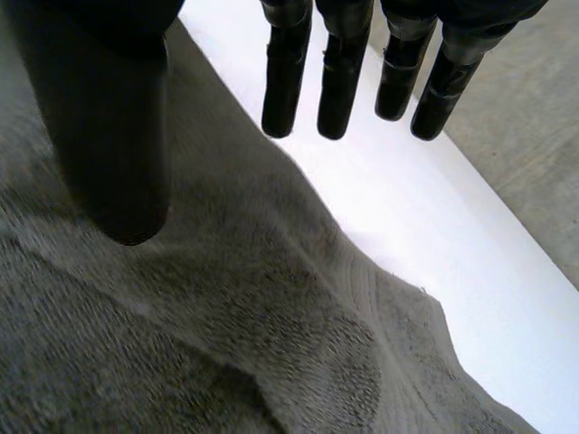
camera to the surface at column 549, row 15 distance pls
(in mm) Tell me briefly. 549 millimeters from the camera.
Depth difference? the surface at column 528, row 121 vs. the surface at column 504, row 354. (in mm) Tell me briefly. Roughly 244 millimeters farther from the camera.
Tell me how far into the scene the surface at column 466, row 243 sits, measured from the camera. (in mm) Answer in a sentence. I'd estimate 410 millimeters.
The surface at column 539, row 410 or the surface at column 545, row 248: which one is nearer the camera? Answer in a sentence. The surface at column 539, row 410 is closer.
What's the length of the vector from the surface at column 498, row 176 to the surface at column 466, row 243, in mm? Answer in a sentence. I get 251 millimeters.
